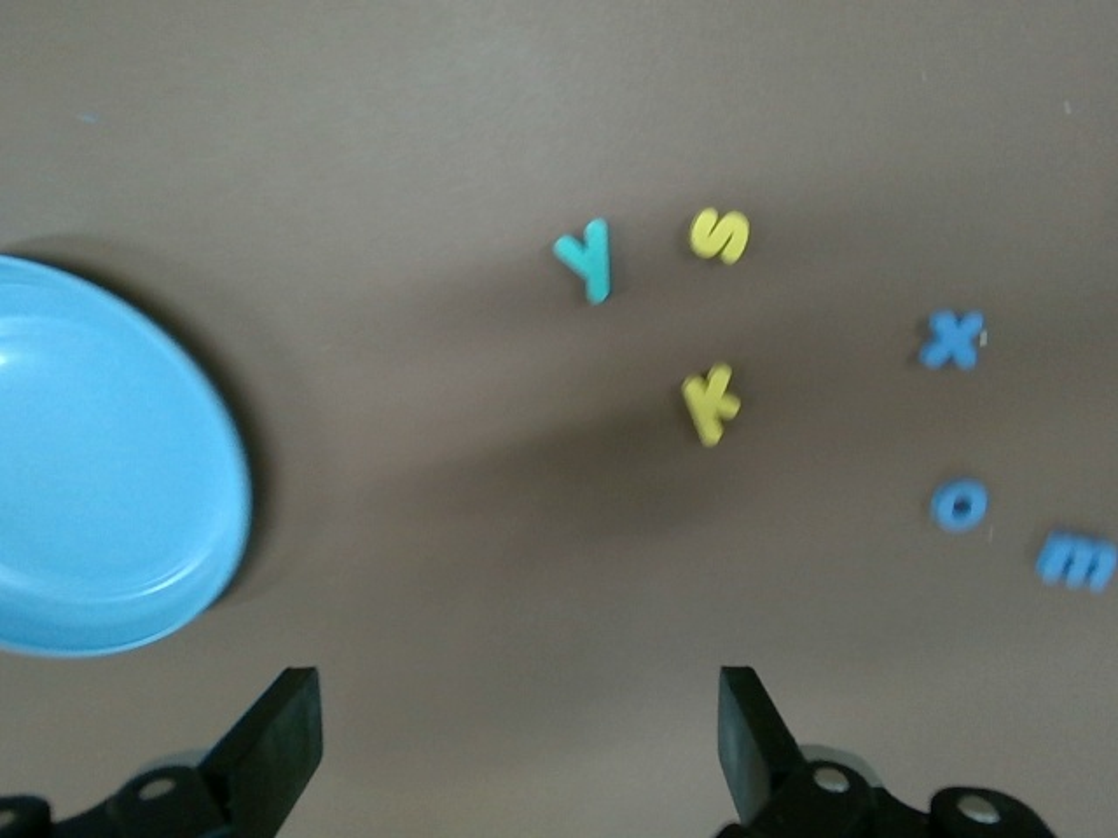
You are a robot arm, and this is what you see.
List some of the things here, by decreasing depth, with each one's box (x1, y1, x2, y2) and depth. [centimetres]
- blue plate: [0, 257, 252, 656], 32.4 cm
- yellow letter: [681, 363, 741, 447], 31.8 cm
- yellow letter: [690, 208, 749, 265], 29.2 cm

